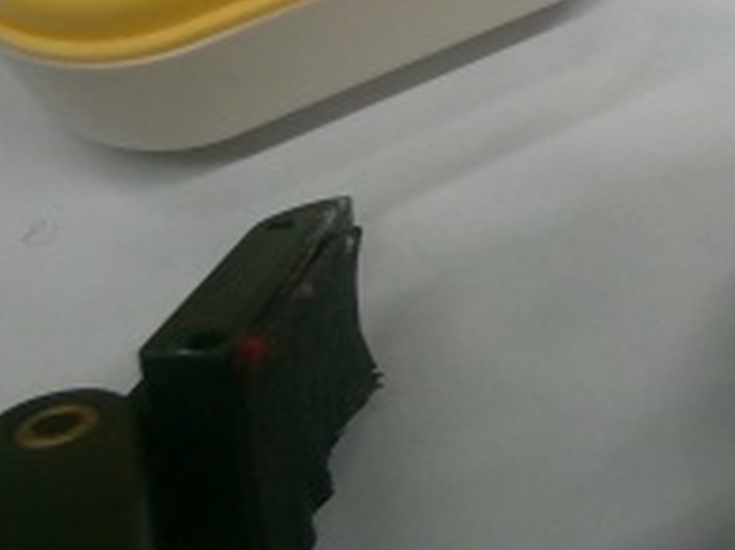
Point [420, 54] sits 157 millimeters from the camera.
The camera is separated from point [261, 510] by 77 millimeters.
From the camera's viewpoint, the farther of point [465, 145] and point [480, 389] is point [465, 145].
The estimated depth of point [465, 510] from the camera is 131 millimeters.
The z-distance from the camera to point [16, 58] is 142 millimeters.
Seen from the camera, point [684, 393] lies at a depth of 131 millimeters.
